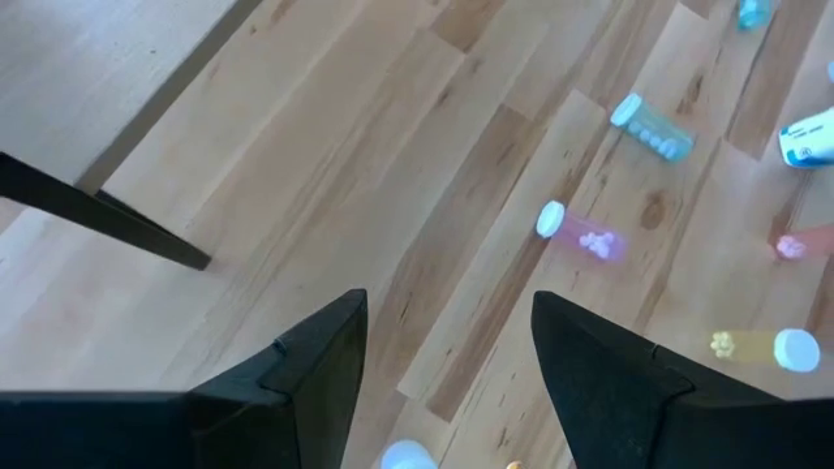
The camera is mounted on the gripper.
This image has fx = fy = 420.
Moving straight along its axis, the tool tip reaches the level of the white cap seen at (795, 344) after 5 in.
In the wrist view, the vertical jog that puts the tool tip in line with the white cap seen at (795, 344) is 4 in down.
To bring the tool in line with the white cap seen at (795, 344), nudge it right.
